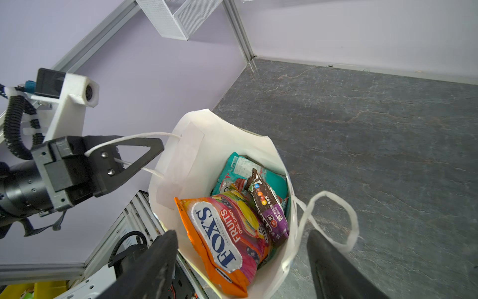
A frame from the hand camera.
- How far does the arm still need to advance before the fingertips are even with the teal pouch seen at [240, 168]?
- 221 millimeters
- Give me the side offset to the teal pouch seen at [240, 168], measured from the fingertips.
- left 1 millimeter
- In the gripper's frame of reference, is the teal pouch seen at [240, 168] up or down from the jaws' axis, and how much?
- down 103 millimeters
